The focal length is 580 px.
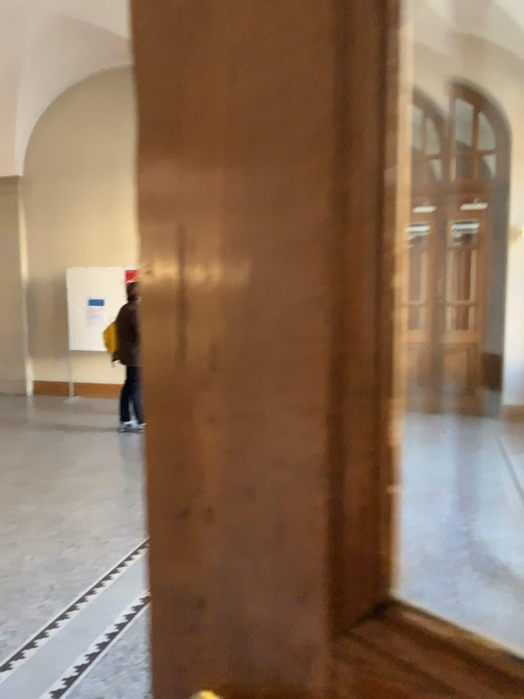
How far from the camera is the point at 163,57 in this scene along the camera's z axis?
284mm

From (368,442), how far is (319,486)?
0.03 meters

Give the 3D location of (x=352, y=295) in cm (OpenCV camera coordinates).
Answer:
(4, -2, 23)

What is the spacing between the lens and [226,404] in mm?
274

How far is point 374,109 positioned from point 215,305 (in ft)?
0.36

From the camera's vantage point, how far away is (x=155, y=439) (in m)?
0.32

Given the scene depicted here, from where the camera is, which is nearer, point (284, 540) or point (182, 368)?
point (284, 540)

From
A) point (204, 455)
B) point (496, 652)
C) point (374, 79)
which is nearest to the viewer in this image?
point (496, 652)

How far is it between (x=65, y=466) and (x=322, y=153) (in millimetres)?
5141

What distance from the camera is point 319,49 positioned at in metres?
0.21

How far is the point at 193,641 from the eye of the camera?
31 centimetres

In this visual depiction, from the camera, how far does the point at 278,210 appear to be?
0.24 metres

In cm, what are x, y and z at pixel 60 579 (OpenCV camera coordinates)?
(-111, 131, 318)

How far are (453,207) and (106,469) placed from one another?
396 cm

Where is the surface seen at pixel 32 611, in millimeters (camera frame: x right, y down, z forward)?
(-1148, 1357, 2902)

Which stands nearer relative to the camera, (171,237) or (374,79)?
(374,79)

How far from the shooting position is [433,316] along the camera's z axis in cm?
170

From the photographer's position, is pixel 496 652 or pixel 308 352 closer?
pixel 496 652

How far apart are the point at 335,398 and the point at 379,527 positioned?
0.06 meters

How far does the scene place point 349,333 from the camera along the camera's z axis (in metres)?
0.23

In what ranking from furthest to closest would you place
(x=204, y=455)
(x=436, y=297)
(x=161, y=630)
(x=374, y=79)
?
(x=436, y=297) → (x=161, y=630) → (x=204, y=455) → (x=374, y=79)

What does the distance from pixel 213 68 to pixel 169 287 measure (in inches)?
4.1

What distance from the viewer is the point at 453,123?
1.66 meters
